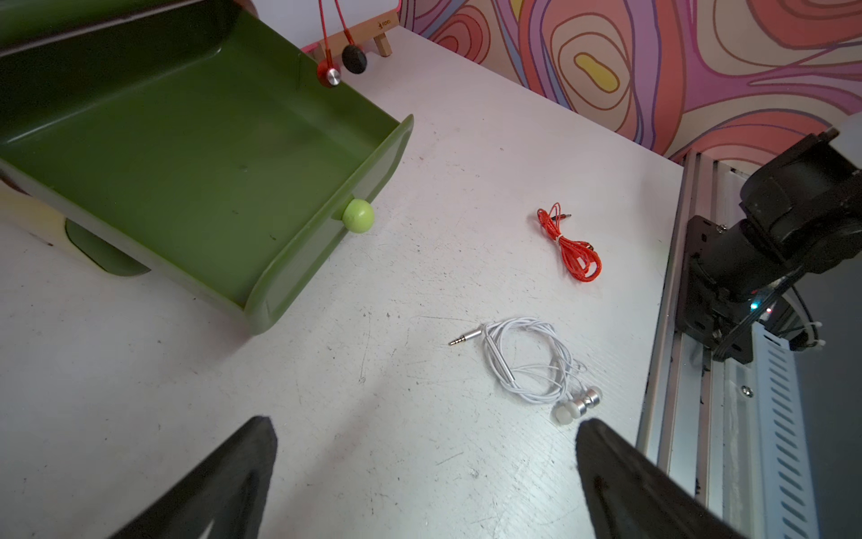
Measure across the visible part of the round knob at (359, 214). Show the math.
Physical size ≈ 2.3 cm
Edges: (351, 231), (366, 201)
Apparent size = √((366 - 351)² + (231 - 201)²) = 34 px
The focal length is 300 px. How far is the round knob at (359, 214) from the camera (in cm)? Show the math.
Depth = focal length × physical size / apparent size = 300 × 2.3 / 34 = 20.3 cm
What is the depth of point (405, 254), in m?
0.30
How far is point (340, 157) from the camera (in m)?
0.28
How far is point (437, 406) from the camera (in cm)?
23.0
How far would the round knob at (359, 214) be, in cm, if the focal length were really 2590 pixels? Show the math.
Depth = focal length × physical size / apparent size = 2590 × 2.3 / 34 = 175.2 cm
